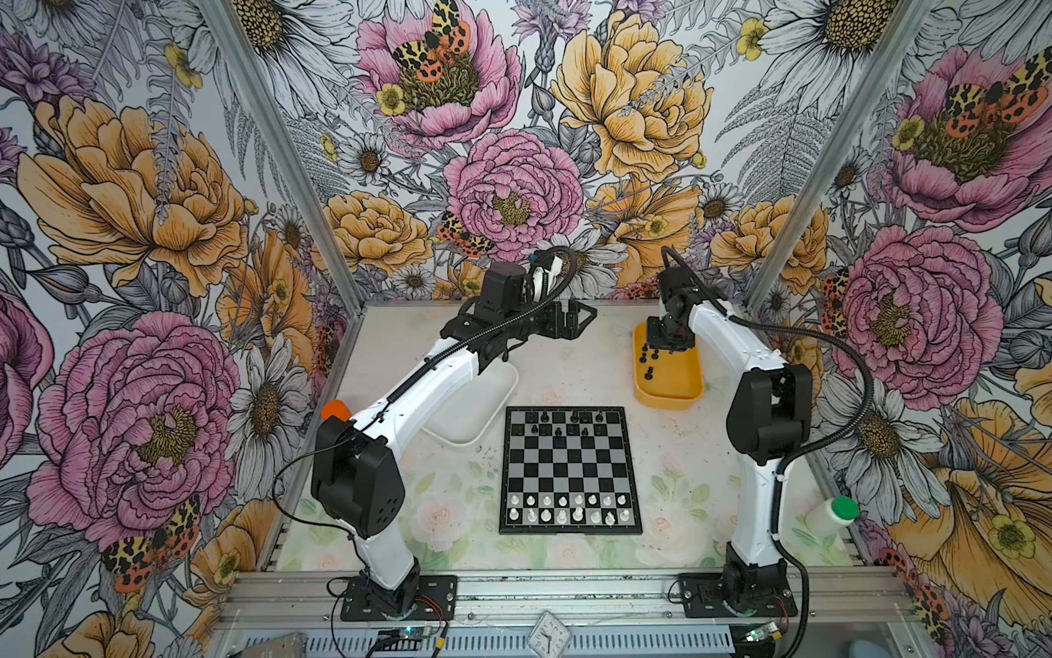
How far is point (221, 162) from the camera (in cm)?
74.8
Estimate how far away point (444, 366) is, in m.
0.551
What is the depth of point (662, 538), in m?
0.826
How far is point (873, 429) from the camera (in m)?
0.838
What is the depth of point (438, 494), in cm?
87.9
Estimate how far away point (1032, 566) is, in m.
0.568
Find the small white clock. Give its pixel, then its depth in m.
(548, 637), 0.695 m
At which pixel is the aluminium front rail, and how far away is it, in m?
(590, 601), 0.760 m
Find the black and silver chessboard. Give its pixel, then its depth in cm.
(566, 470), 89.4 cm
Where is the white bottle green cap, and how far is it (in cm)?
(830, 517), 76.6 cm
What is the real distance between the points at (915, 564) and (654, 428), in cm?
50.5
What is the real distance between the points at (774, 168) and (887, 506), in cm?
75.8
